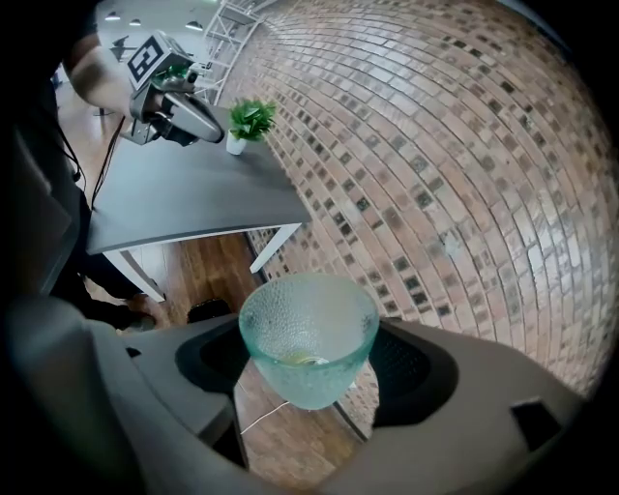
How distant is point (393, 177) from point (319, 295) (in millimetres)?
504

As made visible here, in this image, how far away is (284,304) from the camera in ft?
0.318

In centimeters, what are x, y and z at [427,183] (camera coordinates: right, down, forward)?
(36.7, -18.9, 36.2)

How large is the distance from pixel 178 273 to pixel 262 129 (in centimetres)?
105.0

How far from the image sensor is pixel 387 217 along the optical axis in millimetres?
472

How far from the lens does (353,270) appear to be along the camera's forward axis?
59.9cm

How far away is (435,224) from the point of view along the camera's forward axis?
37.1cm

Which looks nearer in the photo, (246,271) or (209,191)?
(209,191)

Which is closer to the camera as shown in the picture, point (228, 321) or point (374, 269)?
point (228, 321)

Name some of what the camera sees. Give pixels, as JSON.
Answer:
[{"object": "pale green dimpled glass cup", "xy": [309, 338]}]

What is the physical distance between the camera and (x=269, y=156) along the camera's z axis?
77.6 centimetres

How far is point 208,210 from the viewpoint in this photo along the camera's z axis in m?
0.392

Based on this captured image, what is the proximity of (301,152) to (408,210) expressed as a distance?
570 mm

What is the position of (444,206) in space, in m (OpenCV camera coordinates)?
(0.407, -0.114, 0.343)

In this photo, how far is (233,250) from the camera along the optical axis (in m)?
1.136

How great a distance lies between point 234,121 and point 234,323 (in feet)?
2.361

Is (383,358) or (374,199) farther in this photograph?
(374,199)

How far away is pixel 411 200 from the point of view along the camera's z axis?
408 millimetres
